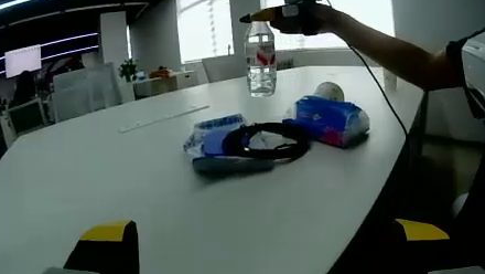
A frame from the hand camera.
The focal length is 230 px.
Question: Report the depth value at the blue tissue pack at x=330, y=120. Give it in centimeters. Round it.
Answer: 37 cm

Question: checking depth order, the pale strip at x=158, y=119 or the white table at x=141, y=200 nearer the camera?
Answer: the white table

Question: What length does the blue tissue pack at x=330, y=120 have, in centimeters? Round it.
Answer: 14 cm

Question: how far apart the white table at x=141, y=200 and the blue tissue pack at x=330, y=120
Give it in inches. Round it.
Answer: 12 in

